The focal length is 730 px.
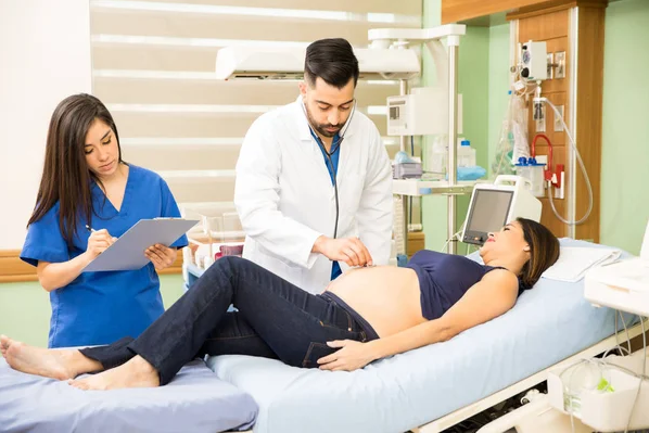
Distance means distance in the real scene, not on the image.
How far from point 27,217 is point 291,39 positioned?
5.30 feet

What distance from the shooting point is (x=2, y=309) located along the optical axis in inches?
141

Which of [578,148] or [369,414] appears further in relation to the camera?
[578,148]

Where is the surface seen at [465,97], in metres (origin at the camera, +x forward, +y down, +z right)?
(4.02, -0.65, 0.77)

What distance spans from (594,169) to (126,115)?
2.24 meters

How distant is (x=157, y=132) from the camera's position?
3.72 meters

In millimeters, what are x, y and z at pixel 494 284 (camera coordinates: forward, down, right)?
(2176, 202, 503)

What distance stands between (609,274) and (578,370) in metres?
0.30

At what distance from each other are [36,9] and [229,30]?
929 mm

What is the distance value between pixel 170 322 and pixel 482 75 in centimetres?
269

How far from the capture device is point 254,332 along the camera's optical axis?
2.11 metres

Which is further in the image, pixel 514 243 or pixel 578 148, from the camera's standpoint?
pixel 578 148

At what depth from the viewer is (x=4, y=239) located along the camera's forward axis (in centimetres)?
354

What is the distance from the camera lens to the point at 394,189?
11.3 ft

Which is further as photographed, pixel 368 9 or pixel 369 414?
pixel 368 9

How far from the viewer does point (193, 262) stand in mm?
3246

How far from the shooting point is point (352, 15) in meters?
4.01

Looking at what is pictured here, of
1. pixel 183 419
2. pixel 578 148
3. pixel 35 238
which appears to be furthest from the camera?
pixel 578 148

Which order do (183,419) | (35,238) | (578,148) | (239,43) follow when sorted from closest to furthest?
(183,419), (35,238), (578,148), (239,43)

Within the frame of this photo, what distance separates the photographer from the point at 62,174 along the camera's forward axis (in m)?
2.03

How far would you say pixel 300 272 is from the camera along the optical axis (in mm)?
2399

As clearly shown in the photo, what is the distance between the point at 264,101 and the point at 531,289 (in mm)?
1996

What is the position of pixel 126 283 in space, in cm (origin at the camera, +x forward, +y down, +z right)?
(213, 19, -57)
